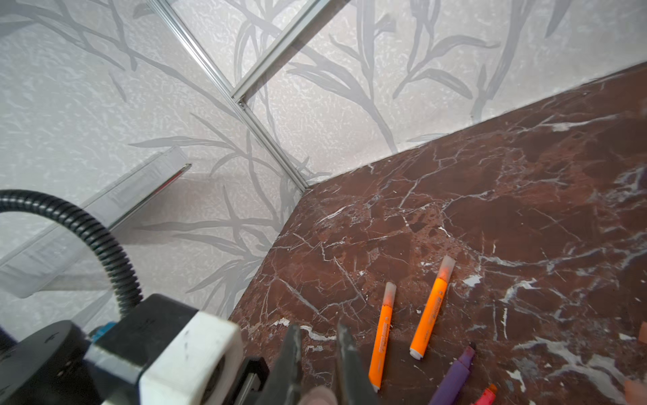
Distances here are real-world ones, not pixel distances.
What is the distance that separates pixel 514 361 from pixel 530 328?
3.6 cm

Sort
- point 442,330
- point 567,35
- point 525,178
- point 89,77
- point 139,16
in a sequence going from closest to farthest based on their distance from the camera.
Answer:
point 442,330 → point 525,178 → point 567,35 → point 89,77 → point 139,16

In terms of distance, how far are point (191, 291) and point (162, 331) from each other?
2.010 feet

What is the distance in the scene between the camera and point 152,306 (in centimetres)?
9.8

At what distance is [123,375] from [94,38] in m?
0.800

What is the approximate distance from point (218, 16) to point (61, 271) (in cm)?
66.8

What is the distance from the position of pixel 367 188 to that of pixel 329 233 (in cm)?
15.5

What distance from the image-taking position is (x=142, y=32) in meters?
0.630

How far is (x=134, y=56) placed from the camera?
2.000ft

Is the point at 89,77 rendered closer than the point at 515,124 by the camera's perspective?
No

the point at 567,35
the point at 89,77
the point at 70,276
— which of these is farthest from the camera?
the point at 89,77

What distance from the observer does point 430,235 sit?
38.2 cm

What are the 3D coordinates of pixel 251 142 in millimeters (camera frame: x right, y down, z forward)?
(-227, -206, 818)

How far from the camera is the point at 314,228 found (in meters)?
0.637

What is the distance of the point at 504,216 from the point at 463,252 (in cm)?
7.5

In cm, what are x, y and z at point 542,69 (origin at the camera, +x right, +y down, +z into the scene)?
(43.6, -24.2, 43.6)

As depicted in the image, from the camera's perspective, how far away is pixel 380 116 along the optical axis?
629 millimetres

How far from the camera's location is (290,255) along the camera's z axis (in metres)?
0.619

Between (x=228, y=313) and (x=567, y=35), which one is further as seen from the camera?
(x=228, y=313)

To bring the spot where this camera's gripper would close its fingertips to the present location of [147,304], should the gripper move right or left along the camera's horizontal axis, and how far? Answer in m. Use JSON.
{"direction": "left", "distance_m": 0.071}

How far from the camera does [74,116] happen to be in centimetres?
50.7

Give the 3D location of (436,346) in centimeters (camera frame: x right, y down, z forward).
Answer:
(14.4, 15.8, 26.9)

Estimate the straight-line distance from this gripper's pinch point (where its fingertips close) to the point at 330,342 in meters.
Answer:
0.311

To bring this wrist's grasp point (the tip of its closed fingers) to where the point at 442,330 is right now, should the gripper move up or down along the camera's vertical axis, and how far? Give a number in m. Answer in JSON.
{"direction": "down", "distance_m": 0.093}

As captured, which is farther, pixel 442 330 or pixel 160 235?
pixel 160 235

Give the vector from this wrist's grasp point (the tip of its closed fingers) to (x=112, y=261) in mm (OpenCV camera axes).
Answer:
(-98, -25, 16)

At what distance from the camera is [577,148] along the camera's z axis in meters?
0.326
